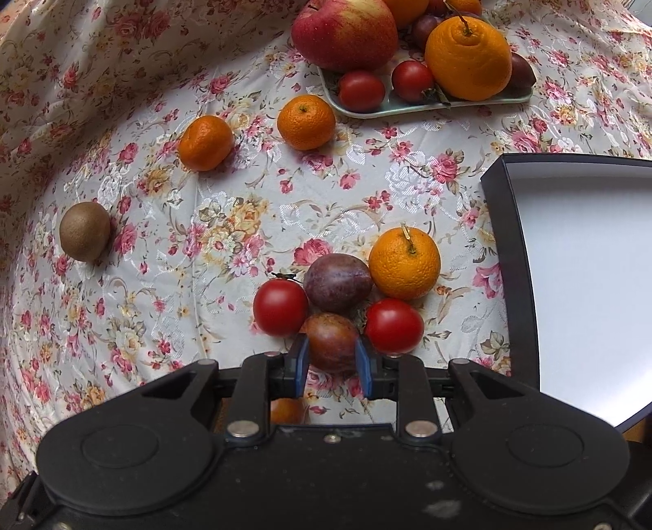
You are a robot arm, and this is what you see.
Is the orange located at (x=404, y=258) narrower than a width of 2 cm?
nope
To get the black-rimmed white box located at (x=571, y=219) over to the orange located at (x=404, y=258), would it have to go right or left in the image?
left
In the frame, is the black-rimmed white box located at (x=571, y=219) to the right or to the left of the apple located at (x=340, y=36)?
right
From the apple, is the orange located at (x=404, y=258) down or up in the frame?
down
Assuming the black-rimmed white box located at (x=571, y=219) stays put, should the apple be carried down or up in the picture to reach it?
down
